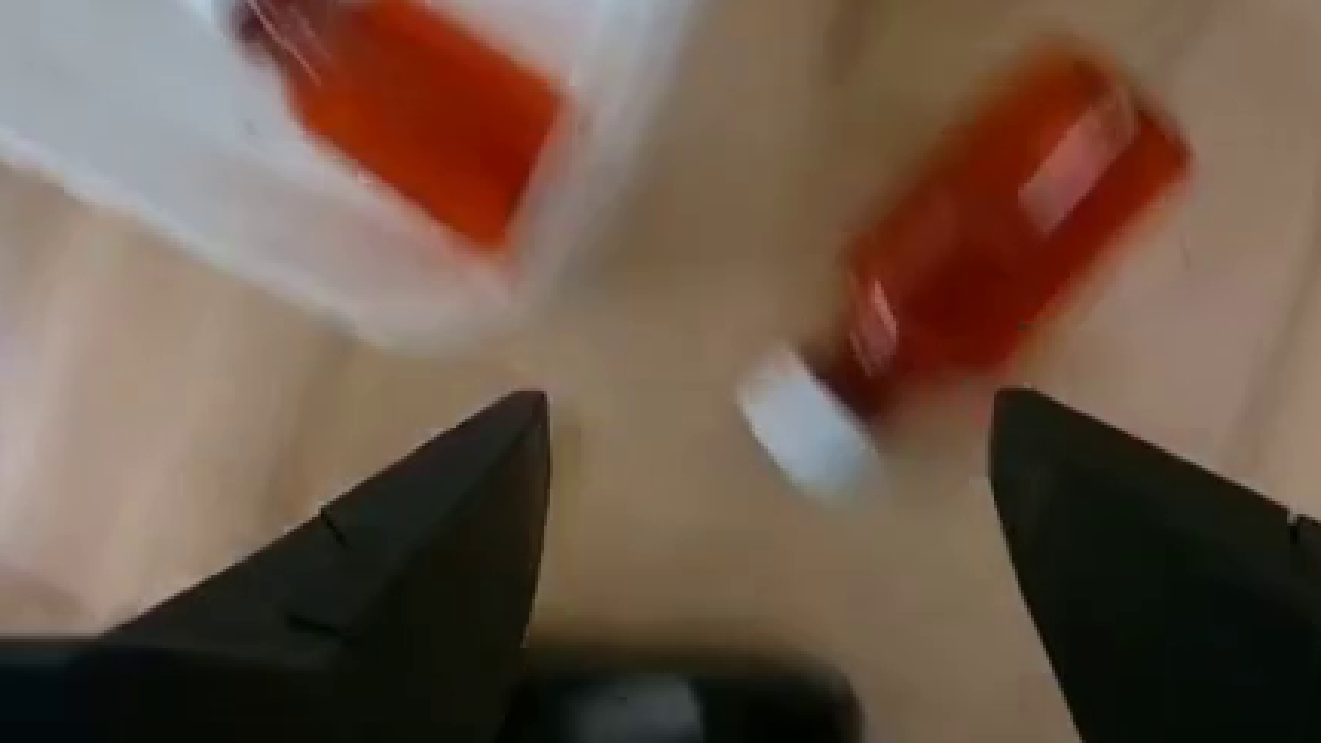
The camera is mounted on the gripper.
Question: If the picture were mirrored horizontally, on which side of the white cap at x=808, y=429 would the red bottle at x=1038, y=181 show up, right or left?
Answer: left

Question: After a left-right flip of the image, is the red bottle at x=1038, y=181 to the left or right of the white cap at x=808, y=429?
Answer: left

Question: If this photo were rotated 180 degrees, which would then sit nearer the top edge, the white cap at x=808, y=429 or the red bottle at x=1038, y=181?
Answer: the white cap

